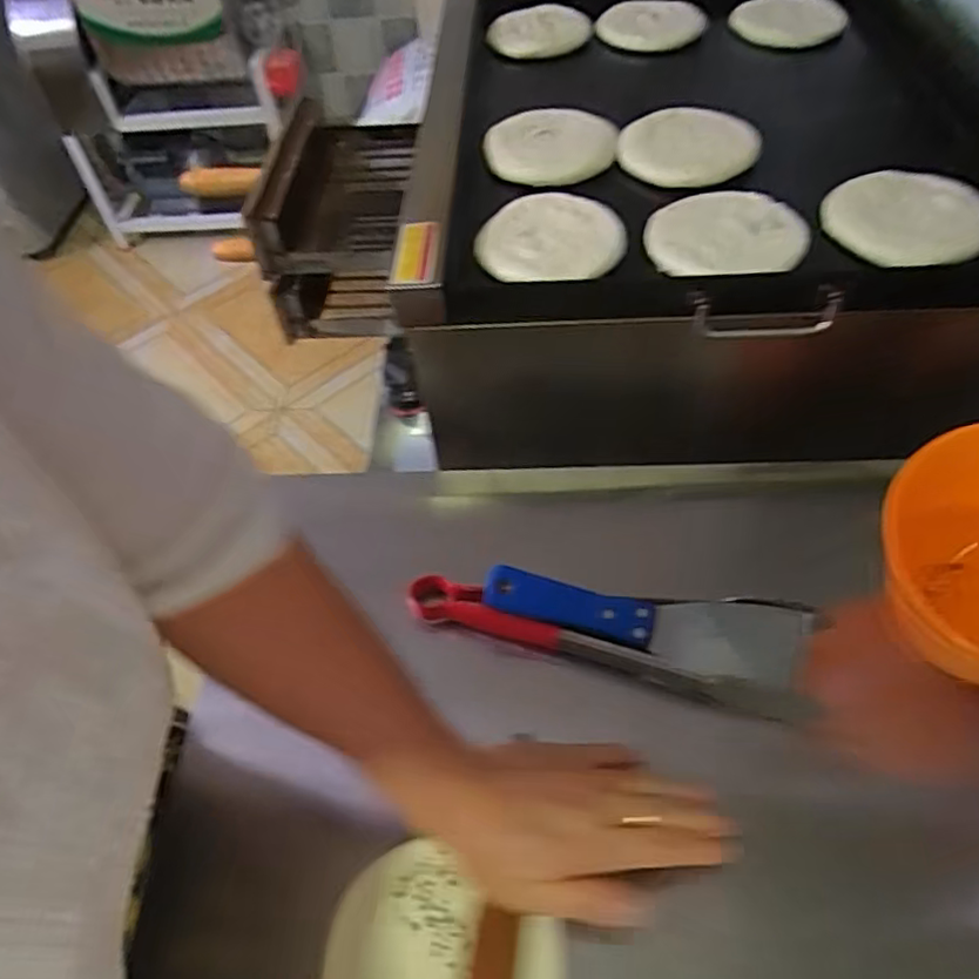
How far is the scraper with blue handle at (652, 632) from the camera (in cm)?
50.6
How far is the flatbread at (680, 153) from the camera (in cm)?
71.4
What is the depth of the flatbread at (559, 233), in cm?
64.3
